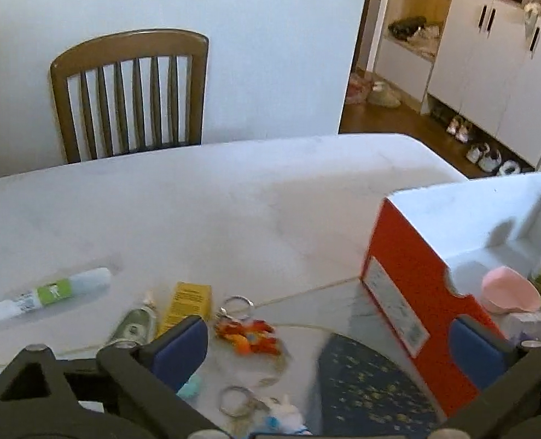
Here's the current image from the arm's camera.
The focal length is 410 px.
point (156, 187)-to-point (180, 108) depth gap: 69.9 cm
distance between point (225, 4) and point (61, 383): 118.9 cm
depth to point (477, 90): 215.7 cm
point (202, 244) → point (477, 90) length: 230.2 cm
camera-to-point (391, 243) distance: 34.9 cm
